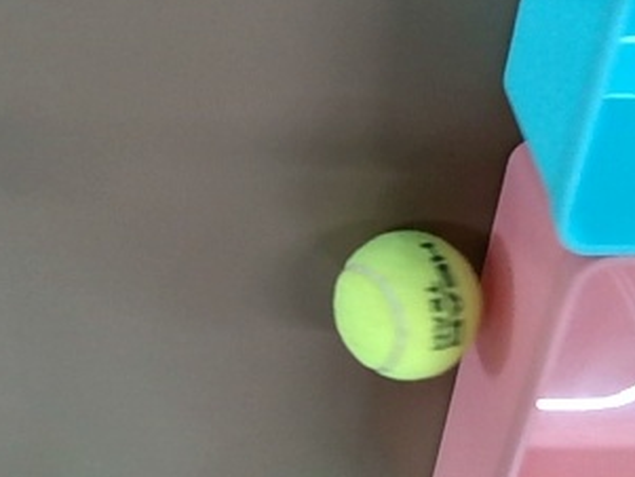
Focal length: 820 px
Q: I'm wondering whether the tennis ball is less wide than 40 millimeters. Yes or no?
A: No
